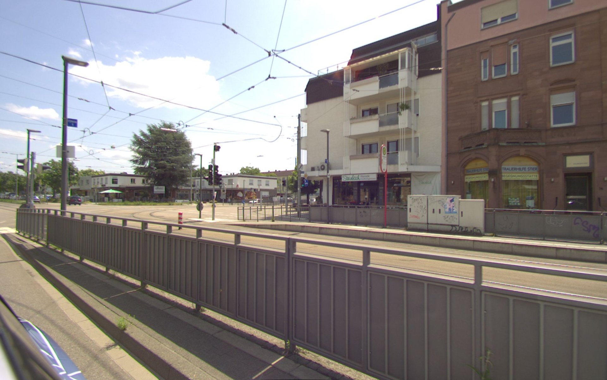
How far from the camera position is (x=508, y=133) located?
60.0 ft

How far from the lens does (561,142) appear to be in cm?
1762

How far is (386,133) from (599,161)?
12.3 metres

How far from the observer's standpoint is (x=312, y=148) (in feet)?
96.1

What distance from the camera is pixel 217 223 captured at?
14492 mm

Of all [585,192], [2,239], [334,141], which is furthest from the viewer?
[334,141]

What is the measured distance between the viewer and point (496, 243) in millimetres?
9349

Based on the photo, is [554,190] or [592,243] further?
[554,190]

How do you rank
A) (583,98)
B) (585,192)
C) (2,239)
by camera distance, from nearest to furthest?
(2,239)
(583,98)
(585,192)

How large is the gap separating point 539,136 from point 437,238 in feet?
42.3

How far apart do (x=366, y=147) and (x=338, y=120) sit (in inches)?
204

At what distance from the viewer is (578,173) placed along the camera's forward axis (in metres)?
19.5

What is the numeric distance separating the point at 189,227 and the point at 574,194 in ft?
74.2

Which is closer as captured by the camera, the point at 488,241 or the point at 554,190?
the point at 488,241

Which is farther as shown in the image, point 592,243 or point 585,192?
point 585,192

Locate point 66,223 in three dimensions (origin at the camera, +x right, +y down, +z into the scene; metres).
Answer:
(-5.26, 0.75, 7.14)

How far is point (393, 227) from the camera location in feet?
37.6

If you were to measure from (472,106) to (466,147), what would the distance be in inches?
104

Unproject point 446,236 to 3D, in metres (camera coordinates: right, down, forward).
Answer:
(4.83, 1.49, 10.32)

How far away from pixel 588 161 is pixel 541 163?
6.64 feet

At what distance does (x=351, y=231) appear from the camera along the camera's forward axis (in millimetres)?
11826

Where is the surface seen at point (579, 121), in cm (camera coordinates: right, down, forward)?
(1530, -356, 1720)

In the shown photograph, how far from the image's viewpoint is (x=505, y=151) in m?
18.3
